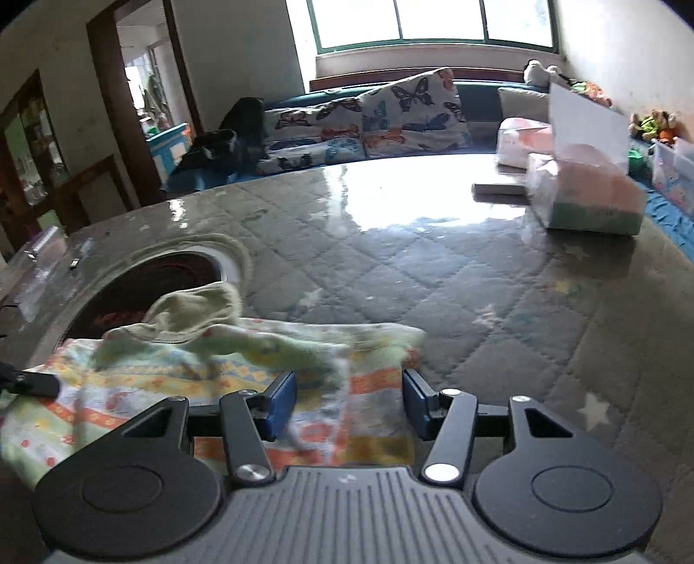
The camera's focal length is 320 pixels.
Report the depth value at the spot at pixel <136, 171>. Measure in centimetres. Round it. Looks like 205 centimetres.
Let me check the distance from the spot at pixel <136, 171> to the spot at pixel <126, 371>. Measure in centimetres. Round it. Estimated: 267 centimetres.
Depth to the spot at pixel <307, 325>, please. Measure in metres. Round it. Around 0.20 metres.
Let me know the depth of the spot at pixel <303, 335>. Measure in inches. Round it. Its depth is about 8 inches.
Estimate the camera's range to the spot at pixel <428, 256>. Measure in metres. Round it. It's roughly 0.26 metres from the lens.
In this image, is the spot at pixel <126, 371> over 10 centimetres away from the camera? Yes
